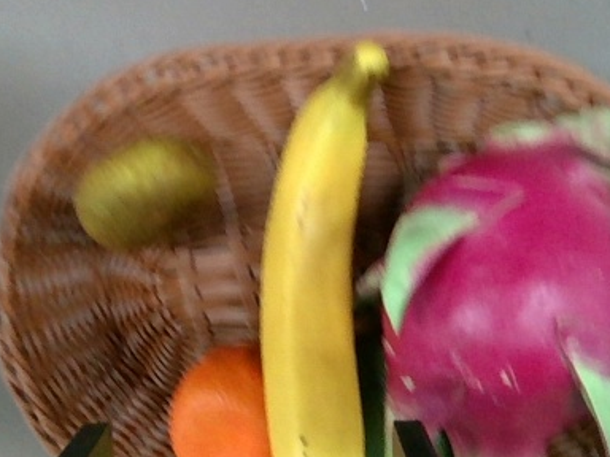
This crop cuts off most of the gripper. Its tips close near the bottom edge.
- Can you tell me the distance from the gripper's fingers to the banana (mm)? Tell me briefly.
- Straight-line range from the fingertips to the banana: 107 mm.
- Side of the dragon fruit with respect to the end effector: left or right? Answer in a sentence.
- Compared with the jaws, the dragon fruit is off to the right.
- left/right + up/down from the gripper's centerline to the kiwi
In mm, please. Answer in a sentence.
- For the TCP to aim directly at the kiwi, the required in-plane correction is 59 mm to the left and 58 mm up.
- wrist cam: the dragon fruit above or below the jaws' center line, how far
In mm, please. Answer in a sentence.
- To line the gripper up with the dragon fruit in its own frame, it must move 32 mm up.
- Along the approach axis only, how far from the fingertips to the dragon fruit (mm)? Answer in a sentence.
- Only counting the approach direction, the dragon fruit is forward of the fingertip plane by 41 mm.
- How far should I advance the hand so its fingertips are level with the kiwi (mm)? Answer in a sentence.
- Measured along the approach axis, the fingertips are short of the kiwi by 134 mm.
